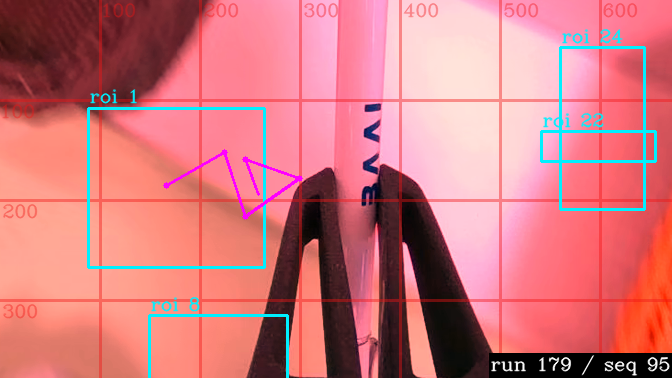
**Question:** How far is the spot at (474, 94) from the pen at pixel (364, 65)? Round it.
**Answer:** 24 centimetres

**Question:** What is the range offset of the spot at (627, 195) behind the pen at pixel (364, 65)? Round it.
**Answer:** 21 centimetres

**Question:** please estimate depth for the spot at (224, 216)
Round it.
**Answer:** 30 centimetres

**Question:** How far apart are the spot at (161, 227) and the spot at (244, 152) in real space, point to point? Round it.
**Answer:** 6 centimetres

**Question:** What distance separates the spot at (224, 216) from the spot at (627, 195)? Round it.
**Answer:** 21 centimetres

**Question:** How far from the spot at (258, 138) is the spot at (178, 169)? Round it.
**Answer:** 5 centimetres

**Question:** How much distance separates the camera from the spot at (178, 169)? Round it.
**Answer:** 30 centimetres

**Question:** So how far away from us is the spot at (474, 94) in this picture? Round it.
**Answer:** 33 centimetres

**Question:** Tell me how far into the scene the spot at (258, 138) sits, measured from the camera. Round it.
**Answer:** 32 centimetres

